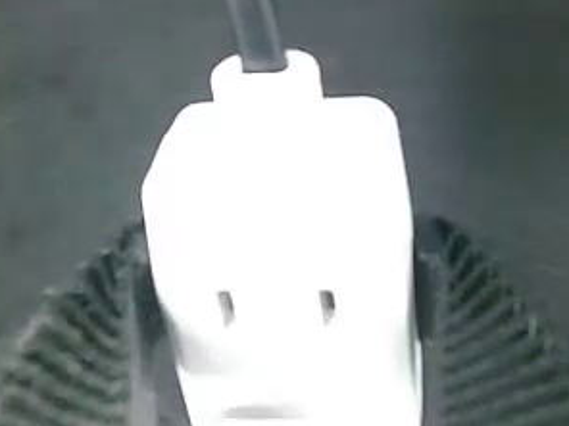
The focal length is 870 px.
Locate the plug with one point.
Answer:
(285, 154)

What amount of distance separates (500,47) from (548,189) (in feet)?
0.107

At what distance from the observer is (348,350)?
11.5 cm

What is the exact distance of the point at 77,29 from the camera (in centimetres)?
18.0

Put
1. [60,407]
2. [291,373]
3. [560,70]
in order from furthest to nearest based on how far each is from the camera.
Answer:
[560,70] > [291,373] > [60,407]

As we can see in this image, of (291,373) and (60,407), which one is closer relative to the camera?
(60,407)

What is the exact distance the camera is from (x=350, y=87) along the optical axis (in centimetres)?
18.0

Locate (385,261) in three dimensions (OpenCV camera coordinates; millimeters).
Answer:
(13, 6, 110)

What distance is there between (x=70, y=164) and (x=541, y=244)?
103 mm

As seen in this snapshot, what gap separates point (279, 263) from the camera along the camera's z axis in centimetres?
11.0

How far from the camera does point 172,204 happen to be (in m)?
0.109

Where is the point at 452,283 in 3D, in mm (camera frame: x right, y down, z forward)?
(22, 9, 112)

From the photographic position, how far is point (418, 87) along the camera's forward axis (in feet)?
0.585

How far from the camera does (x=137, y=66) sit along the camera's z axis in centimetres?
18.2

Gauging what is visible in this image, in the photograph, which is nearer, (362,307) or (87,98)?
(362,307)

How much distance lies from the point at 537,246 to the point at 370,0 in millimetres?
65

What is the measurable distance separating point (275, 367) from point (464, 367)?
0.093 ft

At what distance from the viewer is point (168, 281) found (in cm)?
11.3
